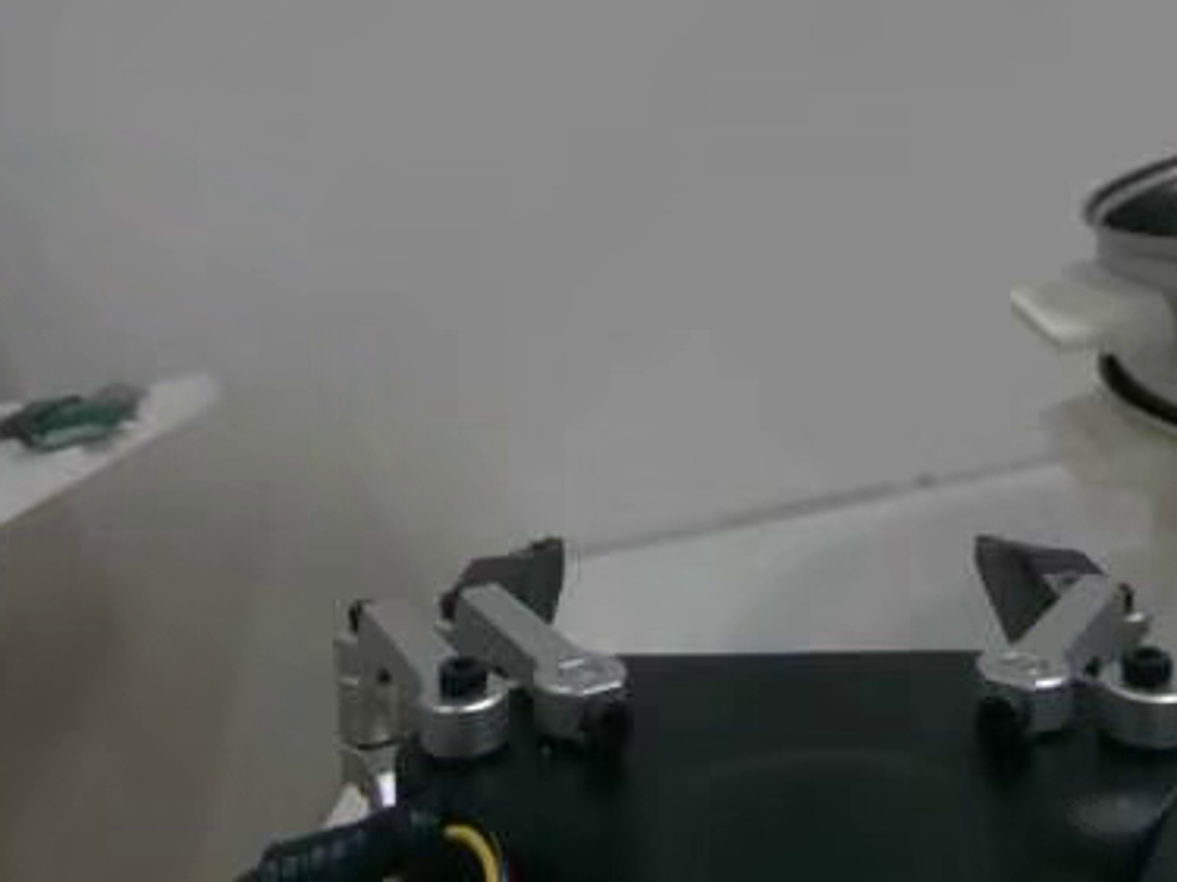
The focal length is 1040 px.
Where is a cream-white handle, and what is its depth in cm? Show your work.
Pixel: (1096, 315)
Edge pixels: (1015, 309), (1169, 309)
Apparent size = 1169 - 1015 = 154 px
Physical size: about 6.2 cm
Distance from the camera = focal length * physical size / apparent size = 1040 * 6.2 / 154 = 41.9 cm
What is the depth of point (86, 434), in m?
0.539
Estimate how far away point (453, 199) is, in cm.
73.3
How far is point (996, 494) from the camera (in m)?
0.719
